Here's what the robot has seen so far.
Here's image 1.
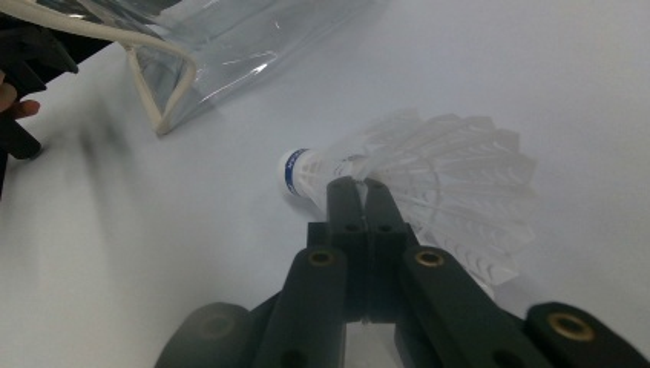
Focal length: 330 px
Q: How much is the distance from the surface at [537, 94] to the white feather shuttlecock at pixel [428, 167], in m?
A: 0.087 meters or so.
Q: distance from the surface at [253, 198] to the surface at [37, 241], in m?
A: Best guess: 0.183 meters.
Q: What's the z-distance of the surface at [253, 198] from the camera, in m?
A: The depth is 0.197 meters.
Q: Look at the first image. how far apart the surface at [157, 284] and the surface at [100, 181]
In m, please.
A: About 0.130 meters.
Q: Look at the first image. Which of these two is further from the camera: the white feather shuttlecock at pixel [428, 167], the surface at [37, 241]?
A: It's the surface at [37, 241].
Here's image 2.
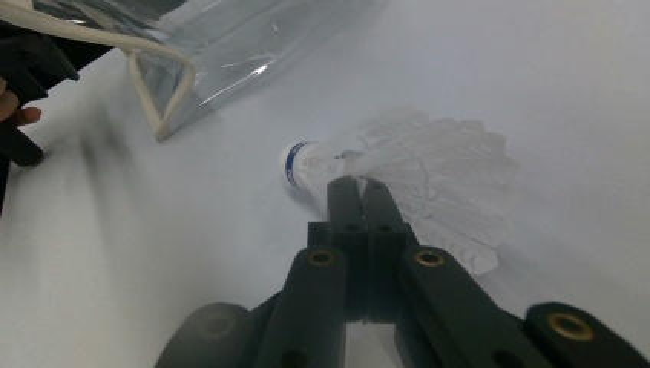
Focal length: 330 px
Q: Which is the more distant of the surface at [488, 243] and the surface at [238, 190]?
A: The more distant is the surface at [238, 190].
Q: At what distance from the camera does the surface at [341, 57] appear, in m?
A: Somewhere near 0.249 meters.
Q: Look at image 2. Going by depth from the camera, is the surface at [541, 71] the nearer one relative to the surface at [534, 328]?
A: No
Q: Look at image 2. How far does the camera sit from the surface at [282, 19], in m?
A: About 0.317 meters.
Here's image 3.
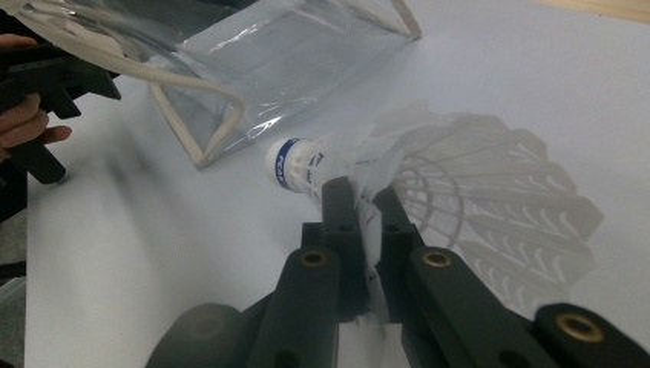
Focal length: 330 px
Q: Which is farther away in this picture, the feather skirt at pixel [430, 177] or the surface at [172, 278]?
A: The more distant is the surface at [172, 278].
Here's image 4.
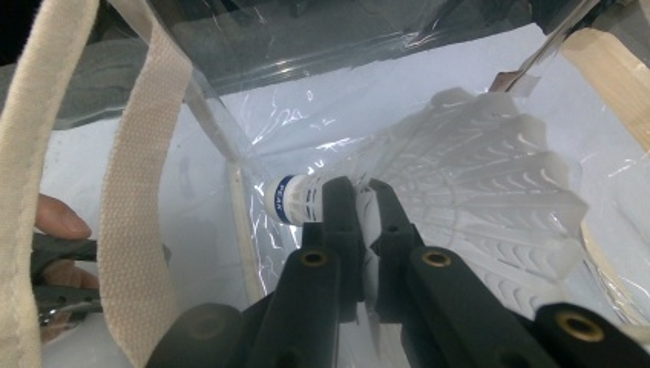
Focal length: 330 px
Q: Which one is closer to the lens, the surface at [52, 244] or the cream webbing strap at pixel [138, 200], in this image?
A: The cream webbing strap at pixel [138, 200] is closest.
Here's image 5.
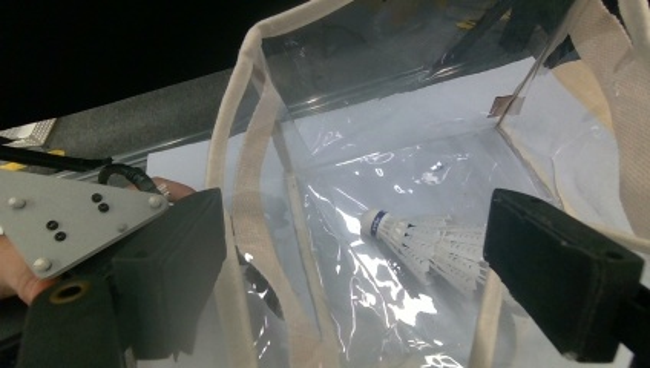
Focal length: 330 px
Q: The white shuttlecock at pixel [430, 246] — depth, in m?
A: Around 0.304 meters.
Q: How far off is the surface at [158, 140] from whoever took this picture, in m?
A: The camera is 1.337 meters from the surface at [158, 140].
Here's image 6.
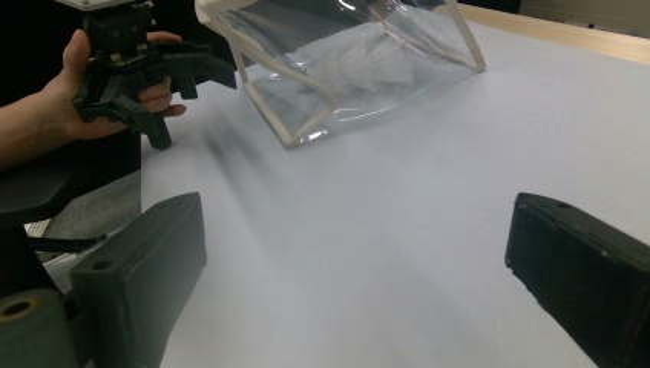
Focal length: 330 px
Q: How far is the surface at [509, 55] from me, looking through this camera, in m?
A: I'd say 0.394 meters.
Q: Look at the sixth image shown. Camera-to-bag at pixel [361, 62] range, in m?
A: Maybe 0.466 meters.
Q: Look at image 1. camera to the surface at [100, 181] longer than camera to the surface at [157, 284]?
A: Yes
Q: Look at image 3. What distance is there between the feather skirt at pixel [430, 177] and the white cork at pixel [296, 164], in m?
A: ~0.065 meters
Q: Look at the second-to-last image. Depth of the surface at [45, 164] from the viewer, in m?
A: Its depth is about 1.185 meters.
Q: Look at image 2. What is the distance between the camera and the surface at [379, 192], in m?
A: I'd say 0.106 meters.
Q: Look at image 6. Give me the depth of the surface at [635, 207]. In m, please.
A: Its depth is about 0.214 meters.
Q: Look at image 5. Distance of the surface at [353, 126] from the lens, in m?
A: It's about 0.392 meters away.
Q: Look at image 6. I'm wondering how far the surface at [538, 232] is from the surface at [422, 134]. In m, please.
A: The distance is about 0.248 meters.
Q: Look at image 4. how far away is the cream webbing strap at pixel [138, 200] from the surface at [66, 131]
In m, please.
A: approx 0.252 meters
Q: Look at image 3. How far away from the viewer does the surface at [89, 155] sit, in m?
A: It's 0.346 meters away.
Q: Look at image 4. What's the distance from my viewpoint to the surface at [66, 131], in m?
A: About 0.301 meters.
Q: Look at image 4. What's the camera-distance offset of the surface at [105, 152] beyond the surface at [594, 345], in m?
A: The surface at [105, 152] sits 0.238 meters further back.
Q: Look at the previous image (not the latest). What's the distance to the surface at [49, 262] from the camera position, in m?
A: About 0.152 meters.
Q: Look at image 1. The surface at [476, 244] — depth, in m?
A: That's 0.120 meters.
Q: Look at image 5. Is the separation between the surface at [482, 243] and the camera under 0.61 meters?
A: Yes
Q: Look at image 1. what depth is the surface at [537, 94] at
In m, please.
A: The depth is 0.173 meters.
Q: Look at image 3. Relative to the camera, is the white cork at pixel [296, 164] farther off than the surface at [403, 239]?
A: Yes
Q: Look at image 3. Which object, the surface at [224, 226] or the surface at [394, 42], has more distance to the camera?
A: The farther one is the surface at [394, 42].
